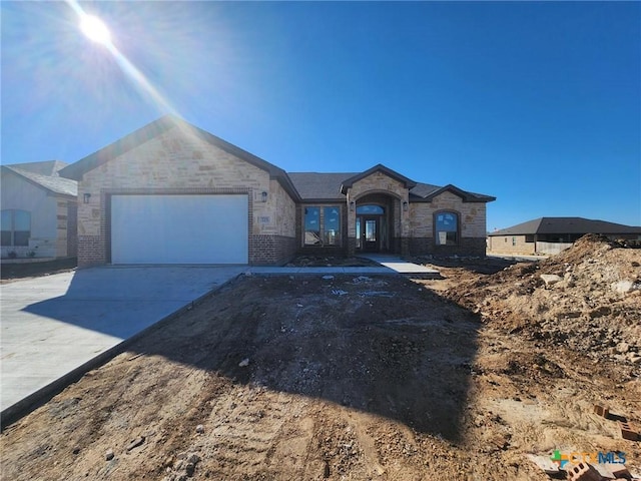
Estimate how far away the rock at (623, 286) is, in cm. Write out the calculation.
Endpoints: (611, 287), (634, 287)
Physical size ≈ 36.4 cm
Size in the image = 634 - 611 = 23 px
Focal length ≈ 270 px
Distance from the camera = focal length * physical size / size in the image = 270 * 36.4 / 23 = 427.3 cm
